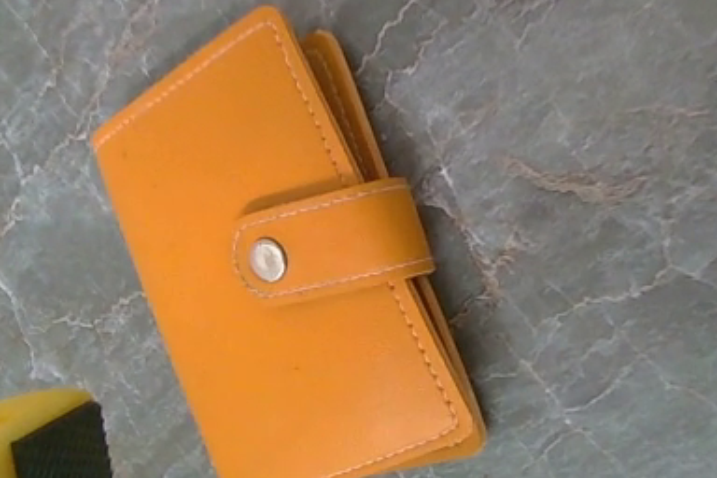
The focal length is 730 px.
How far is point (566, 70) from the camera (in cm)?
15.5
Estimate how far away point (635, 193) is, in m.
0.15
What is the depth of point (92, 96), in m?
0.21
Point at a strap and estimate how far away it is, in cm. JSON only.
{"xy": [340, 241], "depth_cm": 15.6}
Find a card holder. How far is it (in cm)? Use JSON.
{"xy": [275, 238], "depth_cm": 16.0}
